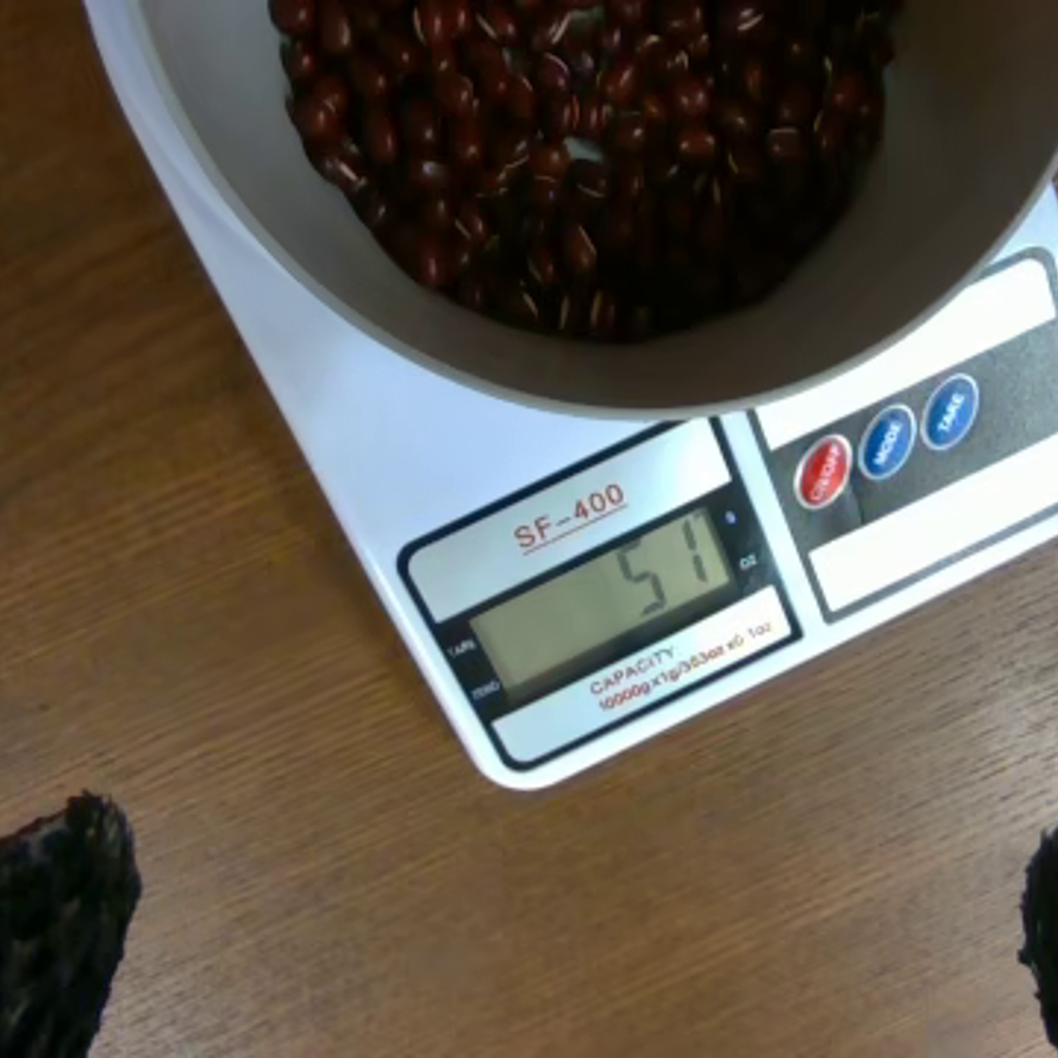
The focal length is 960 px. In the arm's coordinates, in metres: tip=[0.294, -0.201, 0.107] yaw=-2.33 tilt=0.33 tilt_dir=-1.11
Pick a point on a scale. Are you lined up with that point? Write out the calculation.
Scale: at (618, 562)
Spot straight below the gripper: (535, 628)
Gap right in the picture ~ 0.017 m
Gap up in the picture ~ 0.013 m
Picture right, in the arm's axes = (cos(yaw), sin(yaw)) = (cos(-2.33), sin(-2.33)) = (-0.688, -0.725)
Picture up, in the arm's axes = (-sin(yaw), cos(yaw)) = (0.725, -0.688)
Move = gap right * picture right + gap up * picture up = 0.017 * (-0.688, -0.725) + 0.013 * (0.725, -0.688) = (-0.002, -0.021) m
Target = tip + move = (0.294, -0.201) + (-0.002, -0.021) = (0.292, -0.222) m
Length of the move = sqrt((-0.002)**2 + (-0.021)**2) = 0.021 m
Lined up (within 0.02 m)? 0.021 >= 0.02, so no
